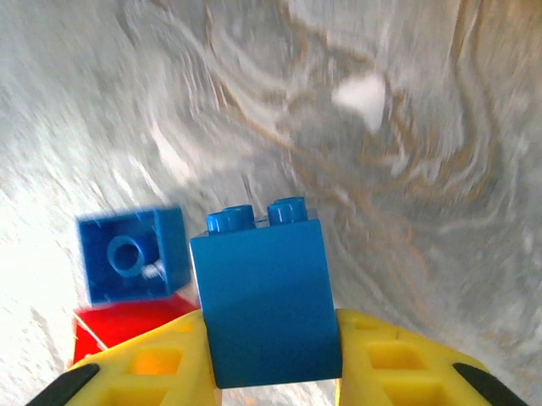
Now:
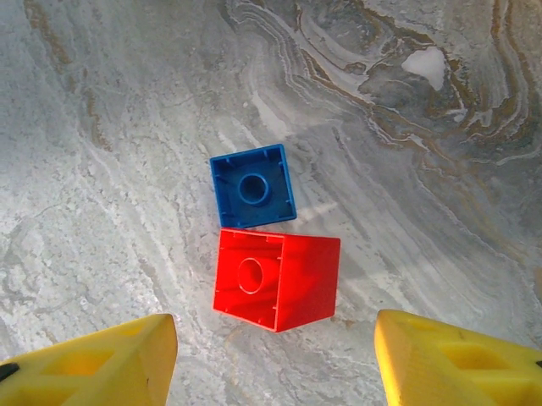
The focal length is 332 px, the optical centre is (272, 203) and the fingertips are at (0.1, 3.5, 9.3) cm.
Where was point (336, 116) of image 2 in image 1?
[247, 158]
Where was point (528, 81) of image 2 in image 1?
[492, 125]
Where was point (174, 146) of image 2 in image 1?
[66, 184]
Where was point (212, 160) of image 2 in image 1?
[81, 221]
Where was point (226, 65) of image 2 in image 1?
[123, 88]
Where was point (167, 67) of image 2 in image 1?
[57, 87]
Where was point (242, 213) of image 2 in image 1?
[117, 283]
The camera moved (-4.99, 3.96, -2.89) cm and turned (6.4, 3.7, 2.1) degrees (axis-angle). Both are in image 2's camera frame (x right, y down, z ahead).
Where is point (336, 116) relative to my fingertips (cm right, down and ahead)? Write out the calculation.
Match in image 1: (247, 158)
Lens distortion: small
Corrected for the turn = (247, 158) rotated by (-6.4, -3.7, -2.1) degrees = (225, 197)
Disparity in x = 225 - 336 = -111 px
Pixels from centre = 225 - 272 = -47 px
Depth = (focal length × move right - pixels from centre × move ahead) / disparity = (332 × (-4.99) - (-47) × (-2.89)) / (-111) = (-1656.68 - 135.83) / (-111) = -1792.51 / (-111) = 16.1 cm
Right of the camera = (x - centre x) × depth / focal length = (336 - 272) × 16.1 / 332 = 3.1 cm
Down from the camera = (y - centre y) × depth / focal length = (116 - 203) × 16.1 / 332 = -4.2 cm
Offset = (right, down, depth) - fingertips = (3.1, -4.2, 16.1) - (0.1, 3.5, 9.3) = (3.0, -7.7, 6.8) cm
Between the fingers? no
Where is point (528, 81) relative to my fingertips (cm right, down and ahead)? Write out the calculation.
Match in image 1: (492, 125)
Lens distortion: small
Corrected for the turn = (492, 125) rotated by (-6.4, -3.7, -2.1) degrees = (456, 158)
Disparity in y = 158 - 81 = 77 px
Pixels from centre = 158 - 203 = -45 px
Depth = (focal length × move down - pixels from centre × move ahead) / disparity = (332 × 3.96 - (-45) × (-2.89)) / 77 = (1314.72 - 130.05) / 77 = 1184.67 / 77 = 15.4 cm
Right of the camera ≈ 12.1 cm
Down from the camera ≈ -5.7 cm
Offset = (right, down, depth) - fingertips = (12.1, -5.7, 15.4) - (0.1, 3.5, 9.3) = (12.0, -9.2, 6.1) cm
Between the fingers? no
